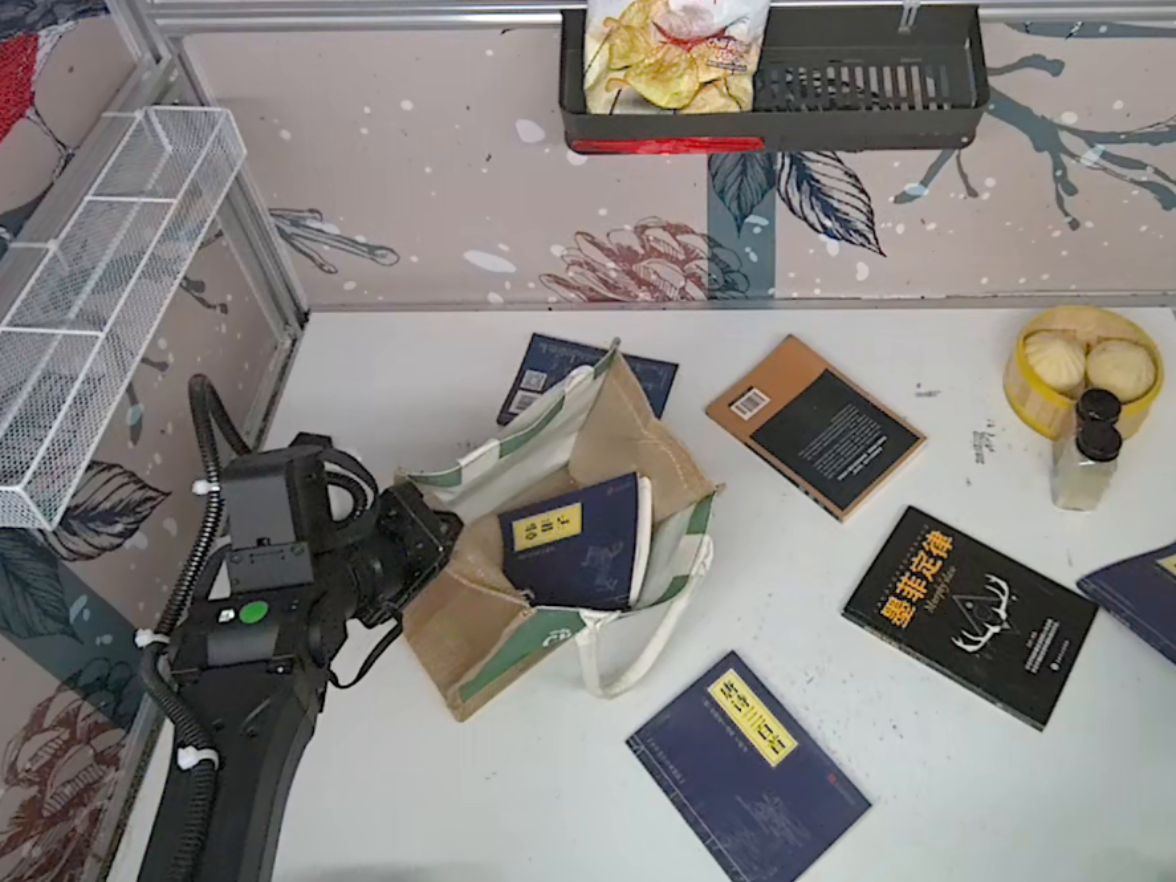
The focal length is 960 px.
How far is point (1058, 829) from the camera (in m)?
0.87
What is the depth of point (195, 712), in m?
0.50
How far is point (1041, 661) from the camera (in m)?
0.91
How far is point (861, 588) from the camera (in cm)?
96.4
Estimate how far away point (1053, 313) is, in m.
1.15
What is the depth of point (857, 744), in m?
0.88
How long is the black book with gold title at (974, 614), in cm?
21.1
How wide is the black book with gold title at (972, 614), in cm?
14.4
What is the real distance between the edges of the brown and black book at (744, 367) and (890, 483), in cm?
22.0
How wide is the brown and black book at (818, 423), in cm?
15.4
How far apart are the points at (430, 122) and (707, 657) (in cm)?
65.7
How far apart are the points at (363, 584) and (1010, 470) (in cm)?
71.4
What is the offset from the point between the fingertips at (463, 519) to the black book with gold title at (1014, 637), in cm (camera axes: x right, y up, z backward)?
50.0, -13.0, -11.9
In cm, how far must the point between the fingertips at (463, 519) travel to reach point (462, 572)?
6.0
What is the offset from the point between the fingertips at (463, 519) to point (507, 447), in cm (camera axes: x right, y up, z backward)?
3.6, 6.0, -0.5
